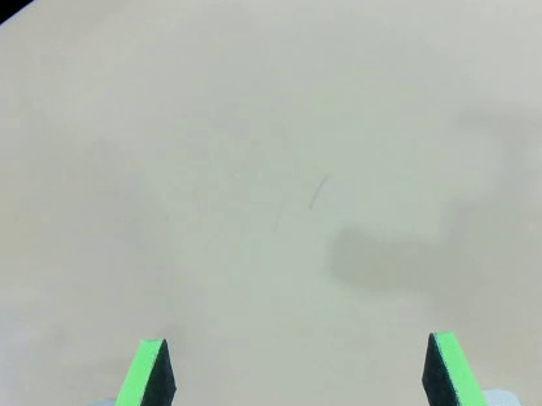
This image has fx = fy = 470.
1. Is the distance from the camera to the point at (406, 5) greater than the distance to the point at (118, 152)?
no
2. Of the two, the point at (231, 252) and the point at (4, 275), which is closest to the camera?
the point at (231, 252)
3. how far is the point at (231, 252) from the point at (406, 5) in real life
about 0.229 metres
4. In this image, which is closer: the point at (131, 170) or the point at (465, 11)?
the point at (465, 11)
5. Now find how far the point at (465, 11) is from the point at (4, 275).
about 0.474 metres
